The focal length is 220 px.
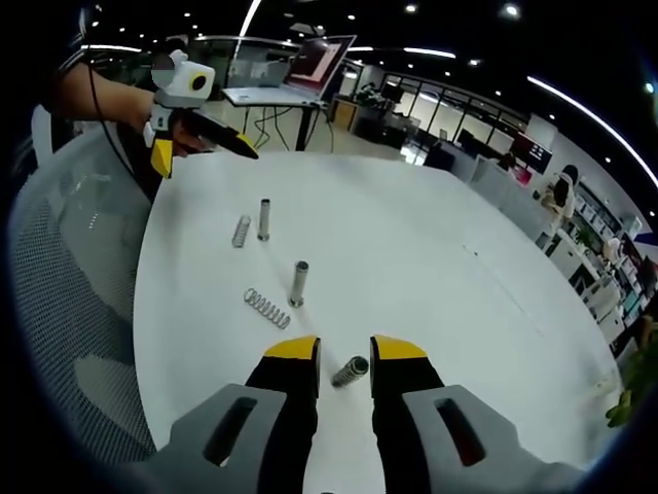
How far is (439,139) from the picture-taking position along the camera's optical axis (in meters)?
4.400

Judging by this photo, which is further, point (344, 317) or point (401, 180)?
point (401, 180)

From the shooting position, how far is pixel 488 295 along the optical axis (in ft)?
1.047

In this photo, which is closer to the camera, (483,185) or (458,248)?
(458,248)

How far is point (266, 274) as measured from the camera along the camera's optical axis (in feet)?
0.799

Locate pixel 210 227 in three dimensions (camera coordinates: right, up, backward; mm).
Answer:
(-181, 23, -272)

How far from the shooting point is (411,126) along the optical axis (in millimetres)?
4642

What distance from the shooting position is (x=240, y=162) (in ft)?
1.506

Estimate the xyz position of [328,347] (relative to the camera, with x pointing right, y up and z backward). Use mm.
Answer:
(-9, -100, -195)

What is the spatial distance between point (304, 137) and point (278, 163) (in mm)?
392

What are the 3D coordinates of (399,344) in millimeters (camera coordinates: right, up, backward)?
(29, -46, -91)

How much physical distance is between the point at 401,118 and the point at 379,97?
769 mm

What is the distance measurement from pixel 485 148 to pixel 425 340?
5.046 m

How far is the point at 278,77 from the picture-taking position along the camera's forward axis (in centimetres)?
397.8

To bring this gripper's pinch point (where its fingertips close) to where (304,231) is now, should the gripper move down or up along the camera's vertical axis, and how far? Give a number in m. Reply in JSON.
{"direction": "up", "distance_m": 0.081}

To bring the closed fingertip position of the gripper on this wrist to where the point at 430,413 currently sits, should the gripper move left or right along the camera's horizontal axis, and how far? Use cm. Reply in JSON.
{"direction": "right", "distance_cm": 2.3}

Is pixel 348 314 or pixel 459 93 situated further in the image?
pixel 459 93

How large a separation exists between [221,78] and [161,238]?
5.764 m

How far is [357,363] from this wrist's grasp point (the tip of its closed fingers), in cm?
2.8

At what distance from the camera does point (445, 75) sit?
383.2 cm

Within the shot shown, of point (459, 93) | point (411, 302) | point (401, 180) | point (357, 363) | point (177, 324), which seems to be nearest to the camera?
point (357, 363)

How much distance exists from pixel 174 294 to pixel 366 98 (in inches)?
214.17

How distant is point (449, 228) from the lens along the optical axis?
47.7 cm

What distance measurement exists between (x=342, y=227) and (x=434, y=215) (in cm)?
28.4

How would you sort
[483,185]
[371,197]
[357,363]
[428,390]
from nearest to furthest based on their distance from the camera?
[428,390], [357,363], [371,197], [483,185]

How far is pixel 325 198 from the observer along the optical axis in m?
0.418

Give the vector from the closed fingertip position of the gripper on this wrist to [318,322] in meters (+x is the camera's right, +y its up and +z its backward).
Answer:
(-0.024, -0.019, -0.088)
